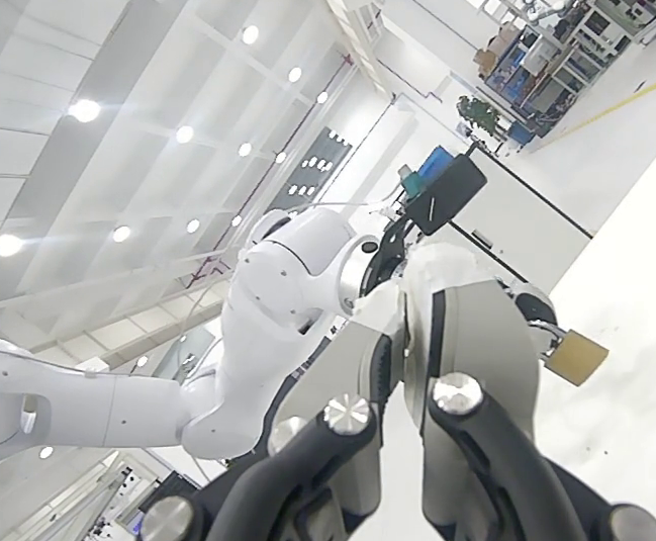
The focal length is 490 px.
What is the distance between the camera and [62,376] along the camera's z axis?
599mm

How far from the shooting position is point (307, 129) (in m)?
7.006

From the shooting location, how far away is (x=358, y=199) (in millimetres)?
6676

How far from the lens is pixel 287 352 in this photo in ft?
1.882

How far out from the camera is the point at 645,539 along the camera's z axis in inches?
2.79

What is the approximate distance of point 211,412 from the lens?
0.610m

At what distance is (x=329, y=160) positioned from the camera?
708.9 cm

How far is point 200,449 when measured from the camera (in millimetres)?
628

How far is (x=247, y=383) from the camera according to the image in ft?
1.950
